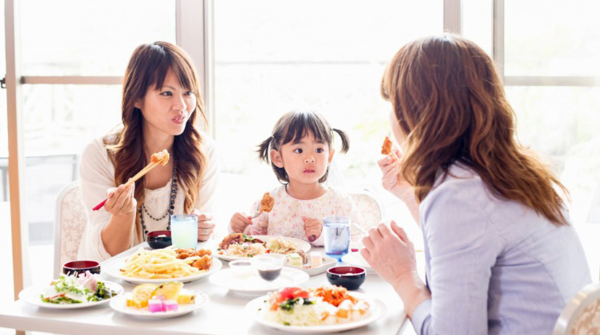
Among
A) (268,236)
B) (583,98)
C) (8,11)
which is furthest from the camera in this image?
(8,11)

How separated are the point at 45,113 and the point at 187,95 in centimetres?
116

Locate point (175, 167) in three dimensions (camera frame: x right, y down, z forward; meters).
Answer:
(-0.48, 0.00, 2.46)

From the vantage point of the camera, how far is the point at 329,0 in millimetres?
3145

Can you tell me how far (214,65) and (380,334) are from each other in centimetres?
210

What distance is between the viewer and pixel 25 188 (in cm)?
321

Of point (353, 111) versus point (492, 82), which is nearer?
point (492, 82)

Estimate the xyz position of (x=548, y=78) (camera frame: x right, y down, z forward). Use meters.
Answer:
(1.01, -0.36, 2.60)

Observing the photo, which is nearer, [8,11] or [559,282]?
[559,282]

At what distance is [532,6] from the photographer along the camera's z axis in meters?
2.59

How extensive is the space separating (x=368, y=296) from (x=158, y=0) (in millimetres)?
2090

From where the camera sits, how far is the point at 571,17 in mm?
2555

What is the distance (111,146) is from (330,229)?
949 mm

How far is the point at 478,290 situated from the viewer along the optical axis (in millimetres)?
1236

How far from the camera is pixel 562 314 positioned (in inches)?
43.8

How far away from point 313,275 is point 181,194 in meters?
0.83

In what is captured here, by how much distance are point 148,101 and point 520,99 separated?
1495 millimetres

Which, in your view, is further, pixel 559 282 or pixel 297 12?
pixel 297 12

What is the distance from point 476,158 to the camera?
132cm

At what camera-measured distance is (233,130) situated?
10.9 ft

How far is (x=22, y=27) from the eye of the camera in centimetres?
316

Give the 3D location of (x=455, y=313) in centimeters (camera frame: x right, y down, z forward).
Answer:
(30, 28, 125)

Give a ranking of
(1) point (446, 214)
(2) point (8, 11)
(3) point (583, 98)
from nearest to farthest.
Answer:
(1) point (446, 214)
(3) point (583, 98)
(2) point (8, 11)
